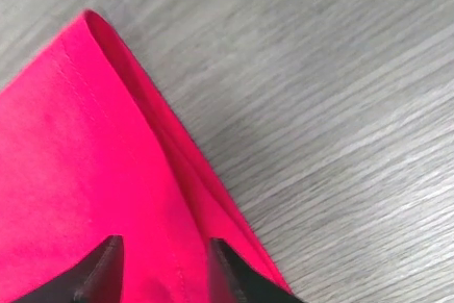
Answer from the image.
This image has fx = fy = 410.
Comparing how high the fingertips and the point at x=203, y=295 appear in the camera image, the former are higher.
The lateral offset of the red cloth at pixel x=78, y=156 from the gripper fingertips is 39 mm to the left.
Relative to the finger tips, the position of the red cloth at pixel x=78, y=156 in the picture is higher.
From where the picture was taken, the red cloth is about 182 mm away.
